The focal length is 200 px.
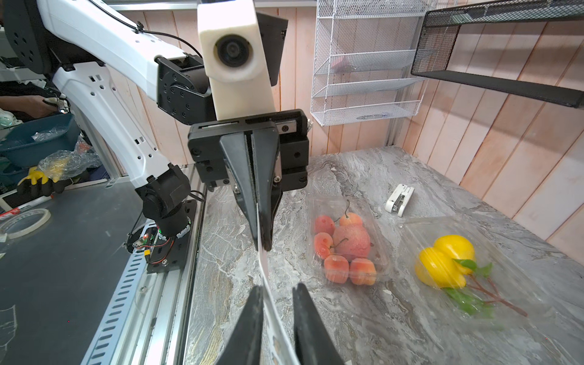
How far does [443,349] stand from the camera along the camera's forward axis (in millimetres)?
284

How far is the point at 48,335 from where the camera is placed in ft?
1.05

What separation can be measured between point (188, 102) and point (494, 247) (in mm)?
594

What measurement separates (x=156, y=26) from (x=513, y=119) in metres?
0.91

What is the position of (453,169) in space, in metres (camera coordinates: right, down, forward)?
(0.529, -0.029, 0.620)

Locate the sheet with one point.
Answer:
[263,268]

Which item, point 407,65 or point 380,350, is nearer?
point 380,350

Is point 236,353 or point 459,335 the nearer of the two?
point 236,353

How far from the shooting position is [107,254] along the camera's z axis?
1.443 feet

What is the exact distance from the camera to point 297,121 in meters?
0.18

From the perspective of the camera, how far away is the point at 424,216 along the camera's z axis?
0.49 m

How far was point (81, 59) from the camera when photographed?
306 mm

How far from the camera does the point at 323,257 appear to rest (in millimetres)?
361

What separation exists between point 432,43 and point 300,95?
14.99 inches

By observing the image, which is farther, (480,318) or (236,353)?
(480,318)

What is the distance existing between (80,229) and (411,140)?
3.439 ft

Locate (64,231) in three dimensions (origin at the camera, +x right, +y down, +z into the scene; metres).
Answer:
(-0.529, 0.119, 0.500)

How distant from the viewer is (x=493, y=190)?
1.735 ft
